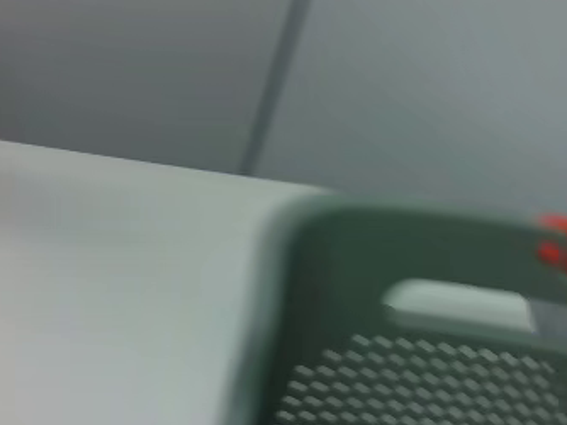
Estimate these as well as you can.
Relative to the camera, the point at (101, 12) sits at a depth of 74.7 centimeters.
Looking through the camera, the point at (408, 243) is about 41.1 centimeters away.
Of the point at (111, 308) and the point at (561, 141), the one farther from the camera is the point at (561, 141).
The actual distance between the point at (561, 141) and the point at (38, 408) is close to 44.1 centimeters.
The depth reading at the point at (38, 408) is 52.6 centimeters.
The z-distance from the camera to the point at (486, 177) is 80.0 centimeters.
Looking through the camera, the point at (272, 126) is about 79.8 centimeters away.
